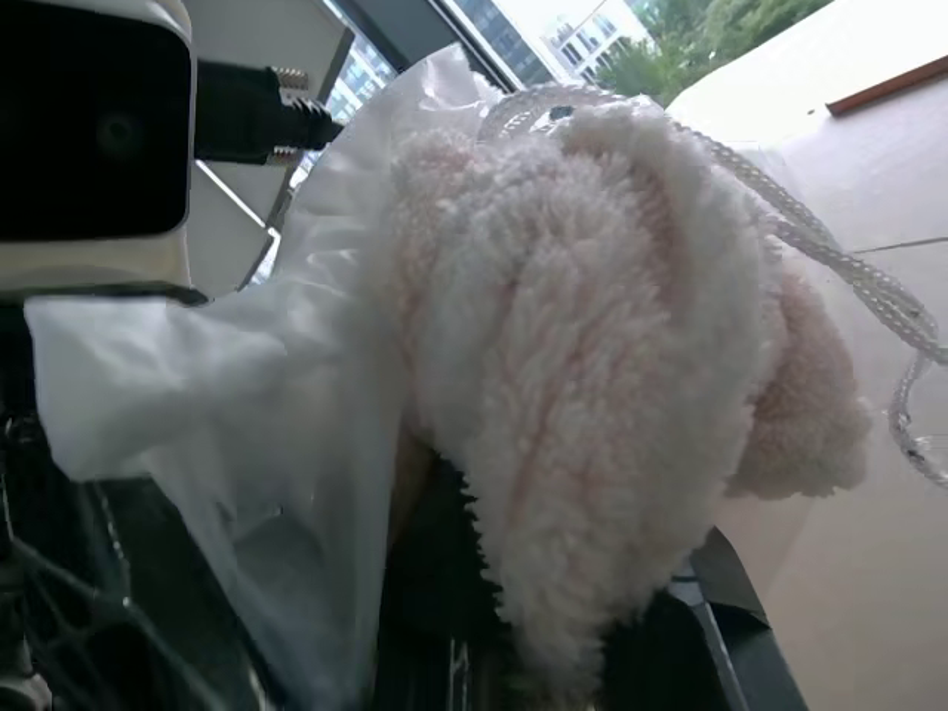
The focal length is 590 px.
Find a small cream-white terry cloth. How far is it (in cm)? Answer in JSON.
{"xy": [519, 255], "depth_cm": 5.7}
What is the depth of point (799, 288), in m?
0.066
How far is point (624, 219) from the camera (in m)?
0.057
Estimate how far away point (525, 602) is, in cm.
5.6
